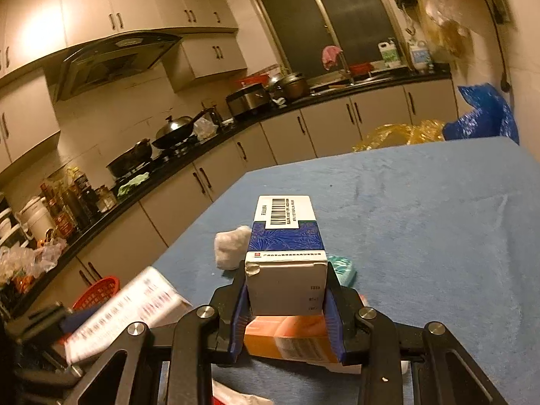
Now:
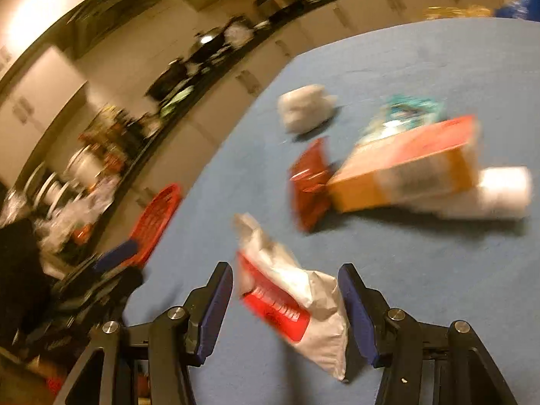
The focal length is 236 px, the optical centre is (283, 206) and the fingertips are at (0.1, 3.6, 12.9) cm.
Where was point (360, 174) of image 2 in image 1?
[260, 335]
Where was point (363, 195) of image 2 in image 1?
[264, 349]
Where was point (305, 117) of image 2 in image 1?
[233, 258]
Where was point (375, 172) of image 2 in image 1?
[271, 337]
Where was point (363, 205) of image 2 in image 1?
[264, 355]
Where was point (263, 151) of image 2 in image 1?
[195, 276]
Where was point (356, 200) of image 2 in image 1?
[258, 351]
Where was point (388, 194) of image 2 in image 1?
[283, 353]
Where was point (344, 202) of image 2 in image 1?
[252, 348]
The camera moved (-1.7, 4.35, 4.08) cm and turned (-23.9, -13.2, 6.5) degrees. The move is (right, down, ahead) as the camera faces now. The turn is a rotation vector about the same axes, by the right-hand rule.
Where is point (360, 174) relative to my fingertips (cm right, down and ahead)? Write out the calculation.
Same point in image 1: (260, 335)
Lens distortion: too large to triangulate
Estimated depth ≈ 14.2 cm
Right of the camera ≈ 4.8 cm
Down from the camera ≈ -2.0 cm
From the fingertips = (right, down, depth) - fingertips = (4.8, -2.0, 14.2) - (0.1, 3.6, 12.9) = (4.7, -5.6, 1.3) cm
Would closing now pinch that exact spot? no
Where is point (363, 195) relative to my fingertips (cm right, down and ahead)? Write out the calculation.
Same point in image 1: (264, 349)
Lens distortion: too large to triangulate
Estimated depth ≈ 14.8 cm
Right of the camera ≈ 5.3 cm
Down from the camera ≈ -0.7 cm
From the fingertips = (right, down, depth) - fingertips = (5.3, -0.7, 14.8) - (0.1, 3.6, 12.9) = (5.2, -4.3, 1.9) cm
Would closing now pinch that exact spot? no
